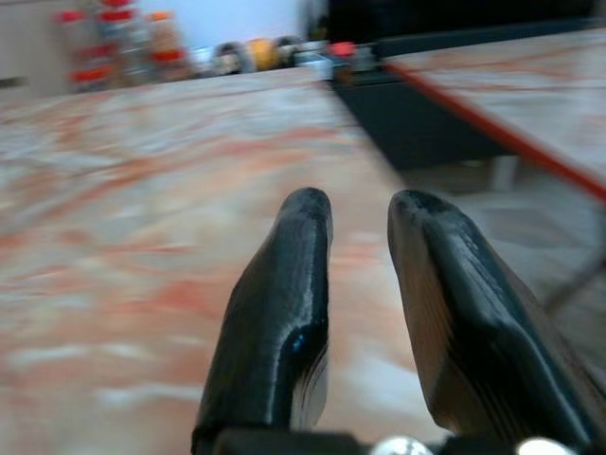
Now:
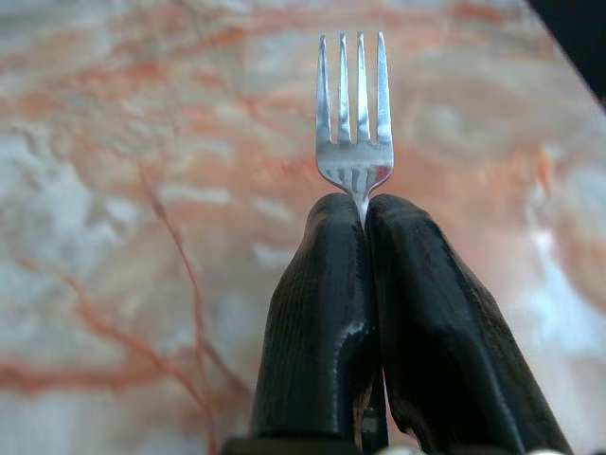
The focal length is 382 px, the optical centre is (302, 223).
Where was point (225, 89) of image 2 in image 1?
[89, 242]
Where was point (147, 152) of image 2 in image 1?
[3, 321]
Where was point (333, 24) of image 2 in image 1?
[192, 163]
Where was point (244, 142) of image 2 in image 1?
[101, 290]
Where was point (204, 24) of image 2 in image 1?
[76, 183]
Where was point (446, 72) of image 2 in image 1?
[283, 187]
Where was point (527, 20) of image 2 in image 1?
[350, 131]
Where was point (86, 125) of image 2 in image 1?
out of view
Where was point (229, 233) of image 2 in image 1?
[78, 383]
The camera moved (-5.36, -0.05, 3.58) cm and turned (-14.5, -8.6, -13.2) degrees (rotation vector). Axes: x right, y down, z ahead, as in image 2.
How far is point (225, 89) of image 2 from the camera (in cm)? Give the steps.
In image 1: (89, 242)
Lens distortion: small
Without the rotation = (89, 242) rotated by (14.5, 8.6, 13.2) degrees = (165, 105)
Disparity in x = 165 - 225 = -60 px
Pixels from centre = 165 - 302 = -137 px
Depth = (focal length * move right - pixels from centre * move ahead) / disparity = (382 * (-5.36) - (-137) * 3.58) / (-60) = (-2047.52 - (-490.46)) / (-60) = -1557.06 / (-60) = 26.0 cm
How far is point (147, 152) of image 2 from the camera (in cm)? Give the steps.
In image 1: (3, 321)
Lens distortion: small
Without the rotation = (3, 321) rotated by (14.5, 8.6, 13.2) degrees = (86, 162)
Disparity in x = 86 - 147 = -61 px
Pixels from centre = 86 - 302 = -216 px
Depth = (focal length * move right - pixels from centre * move ahead) / disparity = (382 * (-5.36) - (-216) * 3.58) / (-61) = (-2047.52 - (-773.28)) / (-61) = -1274.24 / (-61) = 20.9 cm
